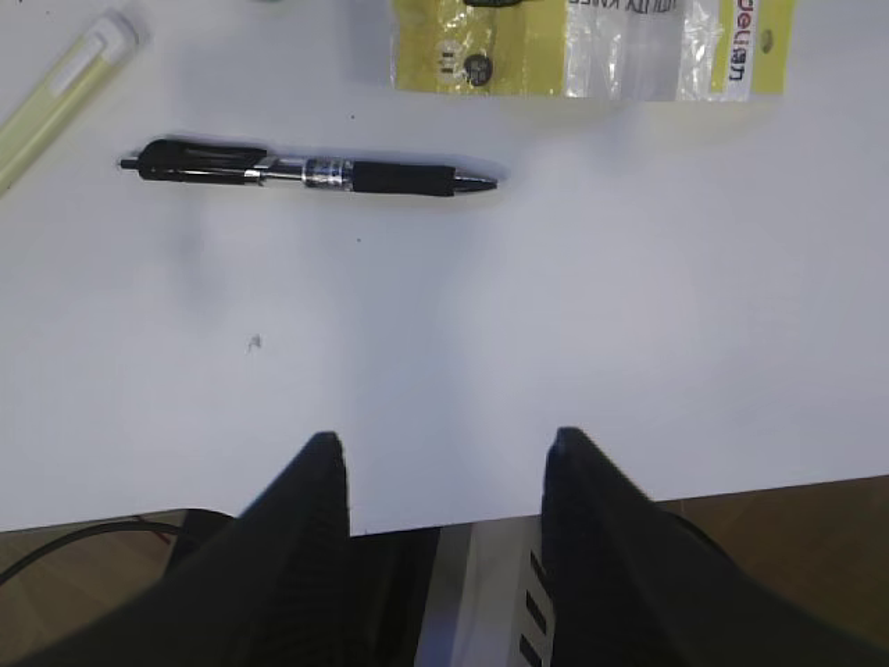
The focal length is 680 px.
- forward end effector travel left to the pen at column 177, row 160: 16.4 centimeters
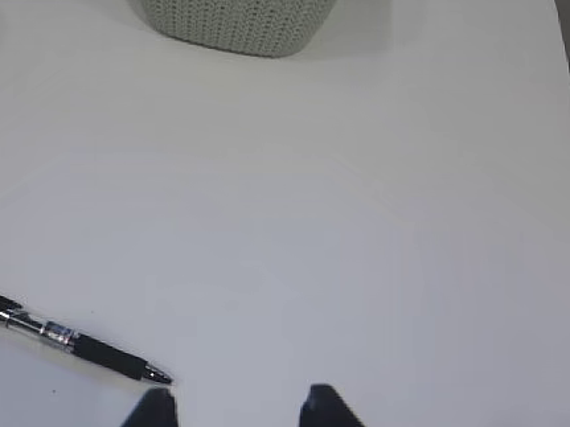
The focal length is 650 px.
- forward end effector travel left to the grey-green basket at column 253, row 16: 35.4 centimeters
